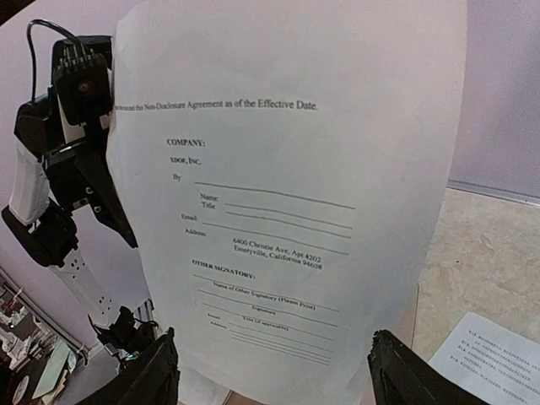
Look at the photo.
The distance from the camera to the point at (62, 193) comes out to 197 millimeters.
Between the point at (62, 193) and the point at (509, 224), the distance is 622 millimeters.
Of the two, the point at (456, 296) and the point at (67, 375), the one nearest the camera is the point at (456, 296).
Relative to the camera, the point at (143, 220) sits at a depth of 170 millimeters.
